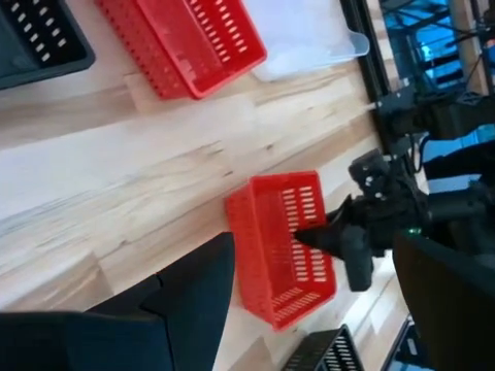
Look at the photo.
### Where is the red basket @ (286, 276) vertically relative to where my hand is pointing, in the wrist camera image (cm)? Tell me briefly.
Should be 18.8 cm down.

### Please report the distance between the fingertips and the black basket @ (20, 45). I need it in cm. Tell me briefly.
26.7 cm away.

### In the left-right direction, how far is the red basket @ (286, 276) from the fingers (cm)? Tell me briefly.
Should be 0.8 cm left.

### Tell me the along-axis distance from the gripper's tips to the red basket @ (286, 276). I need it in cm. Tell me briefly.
Around 25.6 cm to go.

